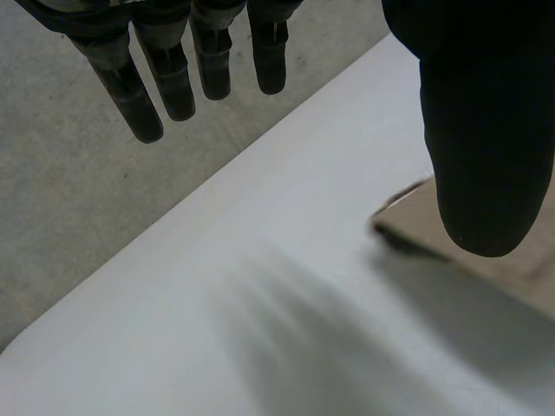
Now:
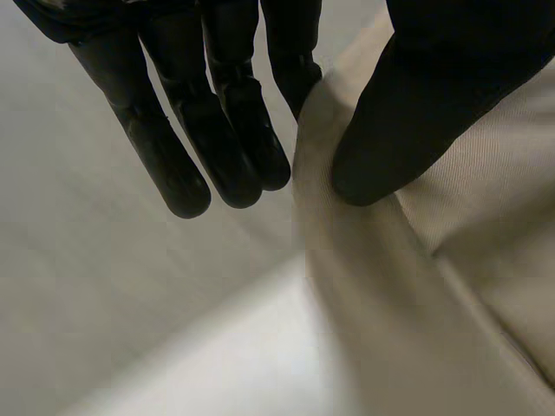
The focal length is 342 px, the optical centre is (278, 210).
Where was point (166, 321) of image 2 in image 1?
[172, 189]
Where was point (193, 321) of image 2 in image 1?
[194, 188]
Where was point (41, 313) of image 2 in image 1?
[70, 191]
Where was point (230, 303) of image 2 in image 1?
[222, 171]
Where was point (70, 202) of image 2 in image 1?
[68, 94]
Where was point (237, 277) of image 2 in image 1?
[225, 149]
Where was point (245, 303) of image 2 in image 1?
[235, 169]
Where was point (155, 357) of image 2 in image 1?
[169, 217]
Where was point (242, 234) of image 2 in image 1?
[224, 111]
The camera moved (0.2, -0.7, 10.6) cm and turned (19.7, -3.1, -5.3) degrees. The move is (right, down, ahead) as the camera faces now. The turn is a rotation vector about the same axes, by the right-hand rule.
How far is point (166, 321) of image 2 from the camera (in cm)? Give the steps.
Match in image 1: (172, 189)
Lens distortion: small
With the camera's turn undone = (172, 189) rotated by (-19.7, 3.1, 5.3) degrees = (186, 299)
Disparity in y = 299 − 321 = -22 px
Pixels from centre = 299 − 210 = 89 px
Depth = (focal length × move down − pixels from centre × move ahead) / disparity = (342 × (-0.7) − 89 × 10.6) / (-22) = (-239.4 − 943.4) / (-22) = -1182.8 / (-22) = 53.8 cm
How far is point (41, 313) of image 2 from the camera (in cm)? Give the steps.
Match in image 1: (70, 191)
Lens distortion: small
With the camera's turn undone = (70, 191) rotated by (-19.7, 3.1, 5.3) degrees = (86, 291)
Disparity in x = 86 − 41 = 45 px
Pixels from centre = 86 − 278 = -192 px
Depth = (focal length × move right − pixels from centre × move ahead) / disparity = (342 × 0.2 − (-192) × 10.6) / 45 = (68.4 − (-2035.2)) / 45 = 2103.6 / 45 = 46.7 cm
